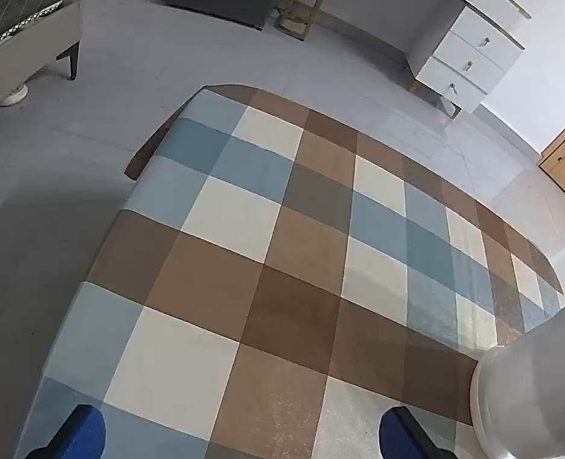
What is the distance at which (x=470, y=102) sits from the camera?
155.4 centimetres

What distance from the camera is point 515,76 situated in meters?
1.76

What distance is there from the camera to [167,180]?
0.902ft

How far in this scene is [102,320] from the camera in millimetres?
192

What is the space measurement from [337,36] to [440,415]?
1.92m

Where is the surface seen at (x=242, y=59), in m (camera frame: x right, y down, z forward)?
(-0.121, -0.601, 1.202)

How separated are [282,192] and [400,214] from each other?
128mm

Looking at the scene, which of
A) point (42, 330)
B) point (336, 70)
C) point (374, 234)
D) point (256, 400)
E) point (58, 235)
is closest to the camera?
point (256, 400)

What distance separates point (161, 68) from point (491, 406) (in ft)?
3.67

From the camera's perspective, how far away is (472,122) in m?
1.85

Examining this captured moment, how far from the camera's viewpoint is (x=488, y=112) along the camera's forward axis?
197.8 cm

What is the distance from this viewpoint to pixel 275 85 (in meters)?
1.15

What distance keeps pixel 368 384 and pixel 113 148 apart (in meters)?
0.72

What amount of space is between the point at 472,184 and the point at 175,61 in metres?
1.14

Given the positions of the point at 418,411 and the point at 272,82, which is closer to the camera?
the point at 418,411

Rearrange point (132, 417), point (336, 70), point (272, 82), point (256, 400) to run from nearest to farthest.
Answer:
point (132, 417)
point (256, 400)
point (272, 82)
point (336, 70)

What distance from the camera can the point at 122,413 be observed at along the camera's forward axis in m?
0.17

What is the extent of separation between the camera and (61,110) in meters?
0.76

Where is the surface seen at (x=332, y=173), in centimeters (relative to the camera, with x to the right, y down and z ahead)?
(4.8, -5.5, 35.7)

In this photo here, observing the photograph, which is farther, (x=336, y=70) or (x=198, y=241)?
(x=336, y=70)

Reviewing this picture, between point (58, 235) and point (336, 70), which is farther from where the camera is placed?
point (336, 70)

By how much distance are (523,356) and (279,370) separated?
7.28 inches

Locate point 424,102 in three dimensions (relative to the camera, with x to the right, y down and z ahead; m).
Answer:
(0.687, -0.644, 1.652)
